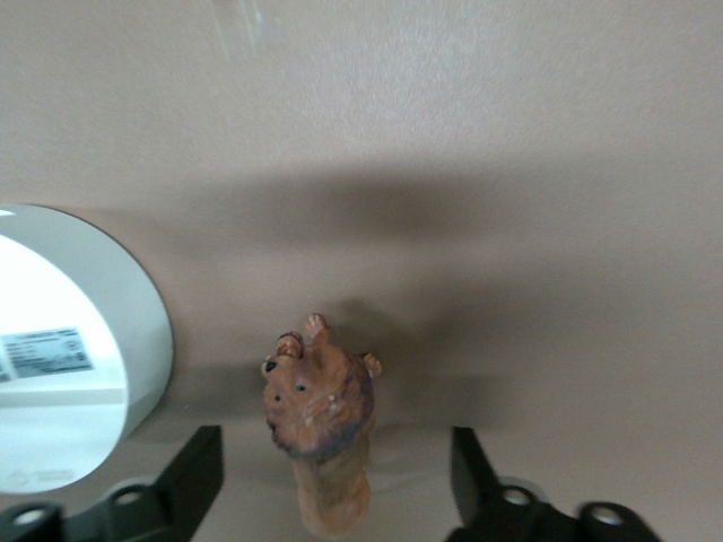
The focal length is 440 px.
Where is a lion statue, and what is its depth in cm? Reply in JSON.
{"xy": [323, 435], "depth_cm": 12.0}
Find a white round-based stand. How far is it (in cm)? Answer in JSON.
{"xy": [69, 339], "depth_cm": 16.8}
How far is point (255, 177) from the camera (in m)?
0.174
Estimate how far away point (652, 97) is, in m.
0.157
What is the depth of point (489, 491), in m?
0.112
